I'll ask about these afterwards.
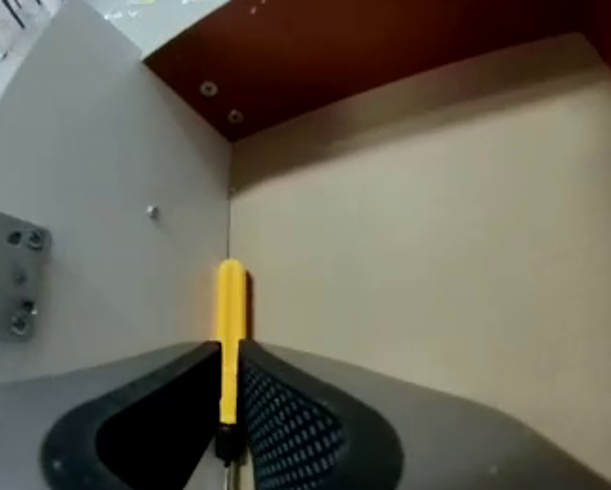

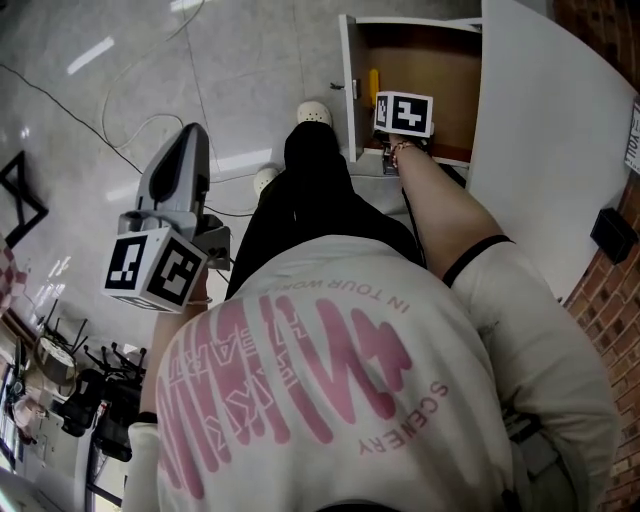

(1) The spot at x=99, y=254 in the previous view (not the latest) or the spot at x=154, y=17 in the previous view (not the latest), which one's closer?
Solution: spot at x=99, y=254 in the previous view (not the latest)
